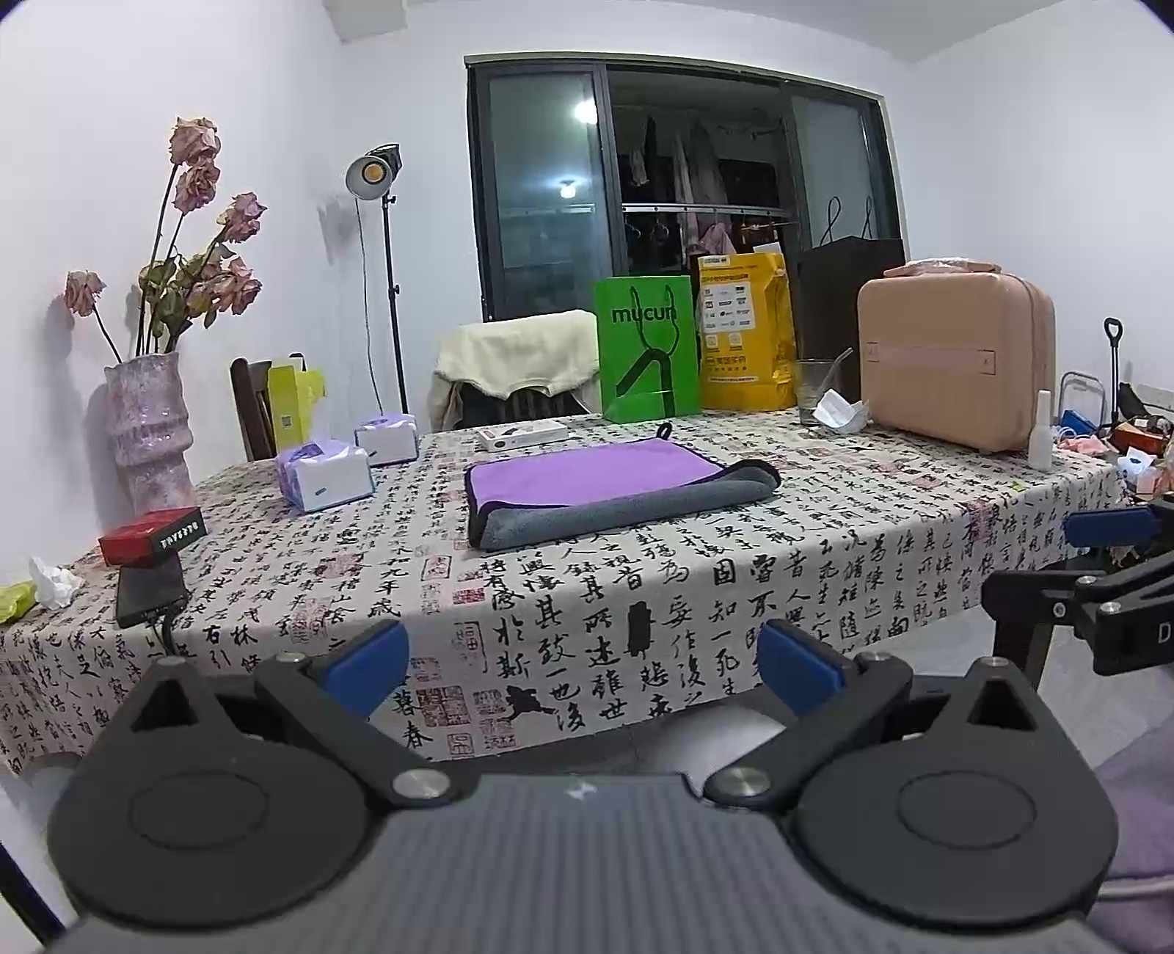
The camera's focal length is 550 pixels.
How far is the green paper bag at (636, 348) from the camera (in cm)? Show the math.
Real span ≈ 18.1 cm
Edge pixels: (598, 351), (696, 345)
Span in the image = sqrt((696 - 598)^2 + (351 - 345)^2) = 98 px
Depth = focal length * real span / span in the image = 550 * 18.1 / 98 = 101.6 cm
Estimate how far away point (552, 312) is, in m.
2.433
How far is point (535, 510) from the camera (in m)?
0.465
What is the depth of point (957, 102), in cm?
213.9
